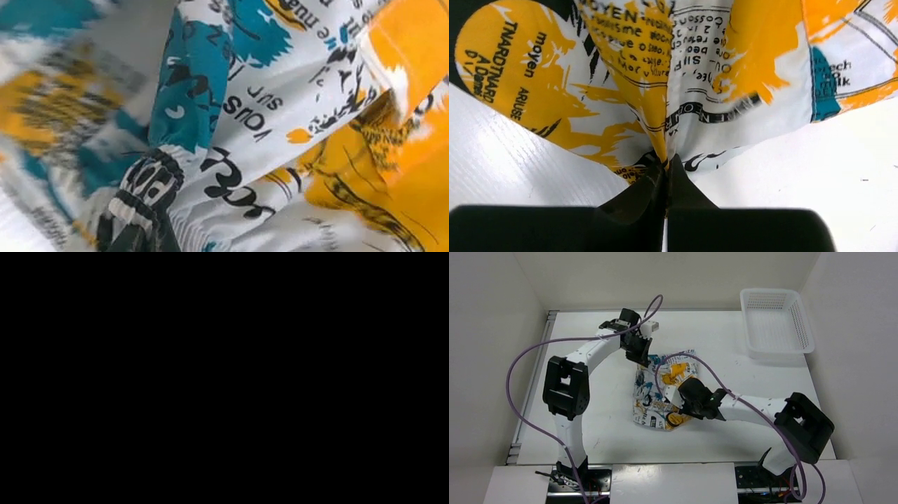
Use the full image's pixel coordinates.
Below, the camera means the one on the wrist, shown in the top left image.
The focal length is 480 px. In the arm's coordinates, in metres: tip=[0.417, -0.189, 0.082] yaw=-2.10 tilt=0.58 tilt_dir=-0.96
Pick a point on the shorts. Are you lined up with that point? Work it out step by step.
Shorts: pixel (326, 91)
Spot straight below the gripper: (115, 160)
Gap right in the image: about 0.083 m
Gap up in the image: about 0.031 m
Image right, in the arm's axes = (cos(yaw), sin(yaw)) = (cos(-2.10), sin(-2.10)) = (-0.505, -0.863)
Image up, in the arm's axes = (-sin(yaw), cos(yaw)) = (0.863, -0.505)
Move = gap right * image right + gap up * image up = 0.083 * (-0.505, -0.863) + 0.031 * (0.863, -0.505) = (-0.015, -0.087) m
Goal = tip + move = (0.417, -0.189) + (-0.015, -0.087) = (0.402, -0.276) m
Length of the move = sqrt((-0.015)^2 + (-0.087)^2) = 0.088 m
Lined up (within 0.02 m)? 0.088 >= 0.02, so no
